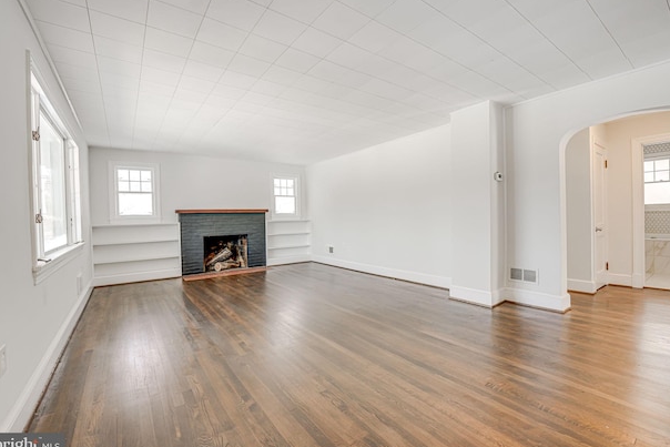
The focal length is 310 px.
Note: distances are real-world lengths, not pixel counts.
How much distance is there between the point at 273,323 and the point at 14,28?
3003 mm

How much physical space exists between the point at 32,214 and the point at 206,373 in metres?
1.57

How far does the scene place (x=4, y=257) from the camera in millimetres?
1631

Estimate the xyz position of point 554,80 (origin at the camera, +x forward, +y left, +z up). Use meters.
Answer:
(3.18, -2.31, 1.51)

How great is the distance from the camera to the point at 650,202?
17.4ft

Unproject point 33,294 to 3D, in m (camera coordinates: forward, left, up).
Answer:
(2.14, 2.03, -0.48)

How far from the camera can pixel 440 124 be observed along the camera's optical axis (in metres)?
4.69

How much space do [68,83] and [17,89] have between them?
5.09ft

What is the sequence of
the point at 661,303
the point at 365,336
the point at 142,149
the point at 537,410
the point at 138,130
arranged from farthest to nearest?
the point at 142,149 > the point at 138,130 > the point at 661,303 > the point at 365,336 > the point at 537,410

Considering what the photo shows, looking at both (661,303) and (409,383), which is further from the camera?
(661,303)

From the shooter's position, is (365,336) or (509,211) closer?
(365,336)

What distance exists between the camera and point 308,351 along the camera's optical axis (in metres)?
2.71

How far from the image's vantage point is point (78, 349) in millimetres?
2888

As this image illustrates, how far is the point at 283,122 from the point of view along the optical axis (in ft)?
14.6

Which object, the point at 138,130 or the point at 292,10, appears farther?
the point at 138,130

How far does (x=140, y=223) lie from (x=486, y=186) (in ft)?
19.8

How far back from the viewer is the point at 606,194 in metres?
4.79

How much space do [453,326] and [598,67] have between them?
289cm

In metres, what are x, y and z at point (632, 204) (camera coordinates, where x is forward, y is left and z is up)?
(4.57, -4.52, 0.29)

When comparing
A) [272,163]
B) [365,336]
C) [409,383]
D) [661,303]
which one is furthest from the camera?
[272,163]

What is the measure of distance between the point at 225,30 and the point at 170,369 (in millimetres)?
2588

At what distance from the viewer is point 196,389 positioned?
84.2 inches

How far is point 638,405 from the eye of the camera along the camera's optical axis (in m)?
1.81
